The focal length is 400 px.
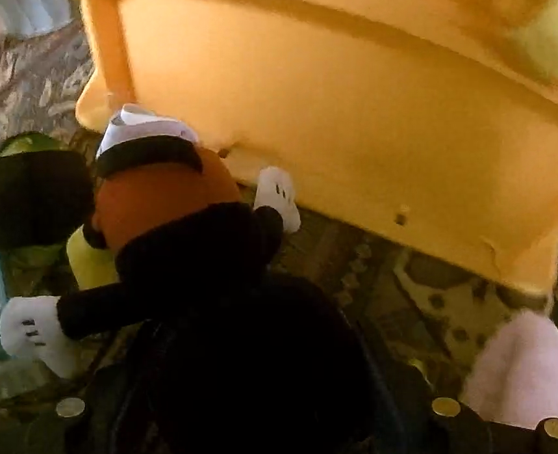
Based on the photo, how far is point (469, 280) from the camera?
7.65 inches

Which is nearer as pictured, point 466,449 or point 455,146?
point 466,449

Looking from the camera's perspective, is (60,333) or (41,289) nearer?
(60,333)

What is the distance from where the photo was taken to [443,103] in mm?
133

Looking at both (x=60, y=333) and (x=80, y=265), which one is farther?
(x=80, y=265)

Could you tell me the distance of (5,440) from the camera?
0.204ft

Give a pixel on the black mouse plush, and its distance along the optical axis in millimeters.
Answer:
(245,361), 94 millimeters

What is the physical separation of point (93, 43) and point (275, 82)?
86 mm

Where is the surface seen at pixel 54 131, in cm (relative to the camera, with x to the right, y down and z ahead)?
(-13.7, -5.9, 21.3)

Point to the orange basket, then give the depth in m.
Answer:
(347, 89), 0.145 m

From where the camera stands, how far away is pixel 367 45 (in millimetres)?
125

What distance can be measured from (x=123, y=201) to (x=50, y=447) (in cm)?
6.7

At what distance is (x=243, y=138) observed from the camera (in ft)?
0.635

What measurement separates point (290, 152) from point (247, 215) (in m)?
0.085

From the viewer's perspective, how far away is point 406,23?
4.17 inches

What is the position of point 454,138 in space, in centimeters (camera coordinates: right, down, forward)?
(6.9, -3.5, 14.4)

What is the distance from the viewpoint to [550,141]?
0.403 feet

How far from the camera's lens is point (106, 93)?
0.180m

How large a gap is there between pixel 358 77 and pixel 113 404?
5.13 inches
